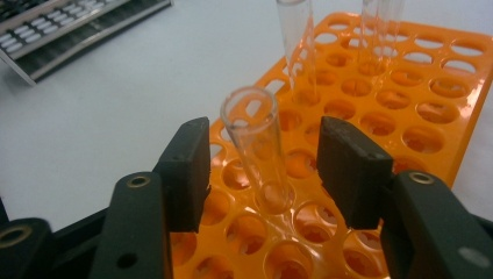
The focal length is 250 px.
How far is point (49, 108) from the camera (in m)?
0.29
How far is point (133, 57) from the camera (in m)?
0.33
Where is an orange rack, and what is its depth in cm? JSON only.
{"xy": [413, 106], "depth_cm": 14.0}
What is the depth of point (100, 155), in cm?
22.9
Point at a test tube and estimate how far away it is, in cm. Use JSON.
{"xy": [294, 12], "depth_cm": 10.8}
